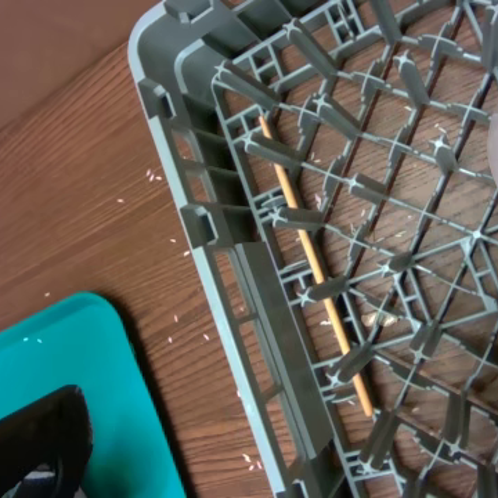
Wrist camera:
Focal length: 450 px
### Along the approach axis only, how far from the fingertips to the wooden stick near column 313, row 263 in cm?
22.8 cm

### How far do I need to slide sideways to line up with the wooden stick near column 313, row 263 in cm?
0.7 cm right

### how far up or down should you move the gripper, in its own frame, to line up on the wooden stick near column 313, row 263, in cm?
7.9 cm down

